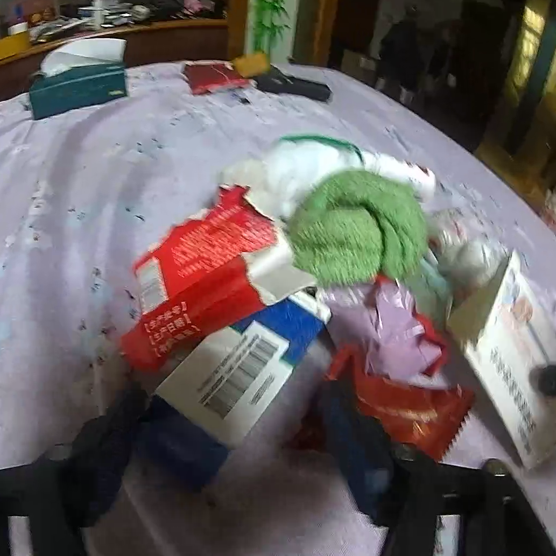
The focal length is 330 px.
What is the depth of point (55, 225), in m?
0.208
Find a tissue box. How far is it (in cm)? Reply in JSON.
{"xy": [204, 409], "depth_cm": 11.0}
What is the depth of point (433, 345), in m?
0.127
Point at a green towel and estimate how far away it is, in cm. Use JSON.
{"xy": [359, 224], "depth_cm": 13.4}
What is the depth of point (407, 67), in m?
2.056
